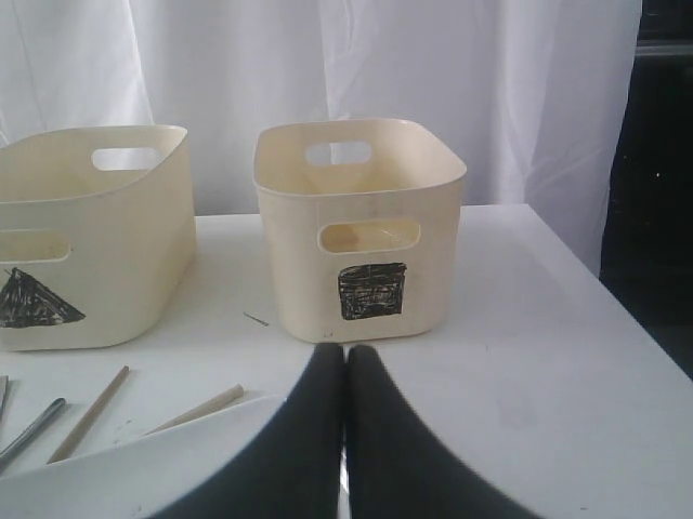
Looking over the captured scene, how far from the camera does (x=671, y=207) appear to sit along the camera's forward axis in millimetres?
1345

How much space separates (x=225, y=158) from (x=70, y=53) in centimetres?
23.8

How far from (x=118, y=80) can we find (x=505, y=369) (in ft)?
2.017

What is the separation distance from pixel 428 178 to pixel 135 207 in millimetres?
278

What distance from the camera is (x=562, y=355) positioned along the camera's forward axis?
0.435 metres

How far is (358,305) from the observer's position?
426mm

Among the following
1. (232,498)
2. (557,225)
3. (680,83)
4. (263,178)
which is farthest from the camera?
(680,83)

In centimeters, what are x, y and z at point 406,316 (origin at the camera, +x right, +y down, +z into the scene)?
(5.1, 6.6, 44.0)

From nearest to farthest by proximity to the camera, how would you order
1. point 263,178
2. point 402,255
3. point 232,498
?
point 232,498
point 402,255
point 263,178

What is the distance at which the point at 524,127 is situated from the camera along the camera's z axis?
2.474 feet

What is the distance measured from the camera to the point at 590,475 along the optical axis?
12.97 inches

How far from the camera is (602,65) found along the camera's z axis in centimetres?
71.5

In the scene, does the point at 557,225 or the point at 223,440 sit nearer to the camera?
the point at 223,440

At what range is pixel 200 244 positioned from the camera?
2.141ft

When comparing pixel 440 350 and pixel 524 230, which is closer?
pixel 440 350

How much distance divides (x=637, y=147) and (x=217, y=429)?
119.5 cm

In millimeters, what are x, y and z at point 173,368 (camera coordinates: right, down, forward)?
(-140, 108, 440)

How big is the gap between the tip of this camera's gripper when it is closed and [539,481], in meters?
0.265

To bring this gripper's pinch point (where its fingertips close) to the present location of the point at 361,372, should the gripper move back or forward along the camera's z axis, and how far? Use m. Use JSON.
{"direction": "back", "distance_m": 0.021}

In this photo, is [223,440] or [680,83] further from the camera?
[680,83]

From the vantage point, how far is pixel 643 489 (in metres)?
0.318

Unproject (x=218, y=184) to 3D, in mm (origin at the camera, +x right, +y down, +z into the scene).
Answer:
(-187, -78, 789)

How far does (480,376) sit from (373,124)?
32.2 cm

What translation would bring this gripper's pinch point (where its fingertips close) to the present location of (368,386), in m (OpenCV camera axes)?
(0.005, -0.005, -0.026)

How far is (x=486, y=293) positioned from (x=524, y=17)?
1.264ft

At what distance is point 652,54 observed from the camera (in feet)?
3.529

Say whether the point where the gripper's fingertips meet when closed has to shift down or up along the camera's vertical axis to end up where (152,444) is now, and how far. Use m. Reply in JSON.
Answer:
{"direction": "down", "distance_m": 0.108}
